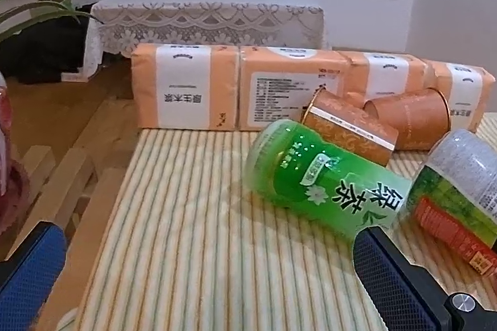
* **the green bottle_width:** 5.5 centimeters
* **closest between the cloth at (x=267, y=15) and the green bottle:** the green bottle
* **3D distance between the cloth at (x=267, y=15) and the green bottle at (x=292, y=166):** 82.3 centimeters
